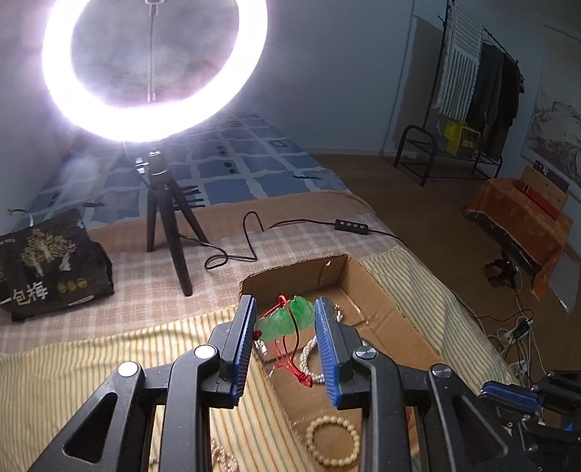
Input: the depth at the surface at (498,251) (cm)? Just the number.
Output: 114.9
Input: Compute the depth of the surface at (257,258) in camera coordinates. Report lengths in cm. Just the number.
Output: 42.2
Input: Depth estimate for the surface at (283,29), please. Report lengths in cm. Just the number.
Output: 118.3
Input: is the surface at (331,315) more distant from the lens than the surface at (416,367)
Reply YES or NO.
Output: NO.
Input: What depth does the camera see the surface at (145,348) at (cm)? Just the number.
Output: 25.9
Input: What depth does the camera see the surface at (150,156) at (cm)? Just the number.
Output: 27.4
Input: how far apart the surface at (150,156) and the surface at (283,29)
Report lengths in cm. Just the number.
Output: 147.6
